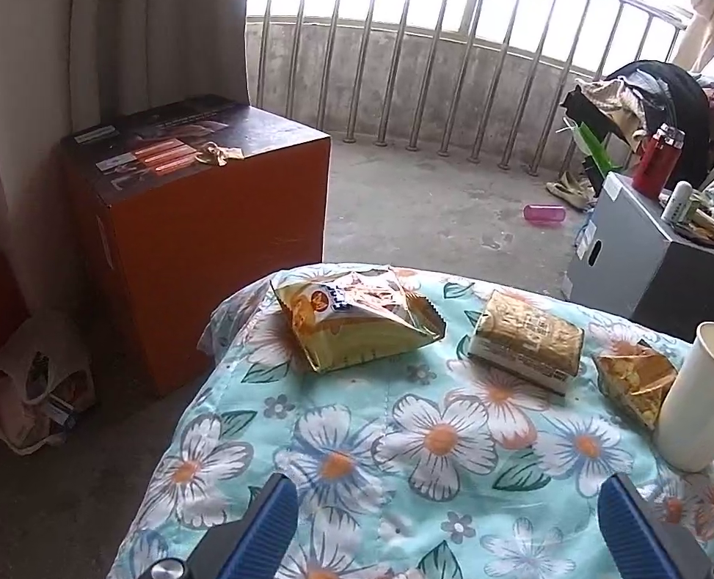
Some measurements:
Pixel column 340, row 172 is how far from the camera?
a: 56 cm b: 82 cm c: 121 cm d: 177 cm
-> d: 177 cm
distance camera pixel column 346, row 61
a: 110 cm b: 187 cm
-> b: 187 cm
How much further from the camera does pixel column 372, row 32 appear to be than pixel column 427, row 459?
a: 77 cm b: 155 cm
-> b: 155 cm
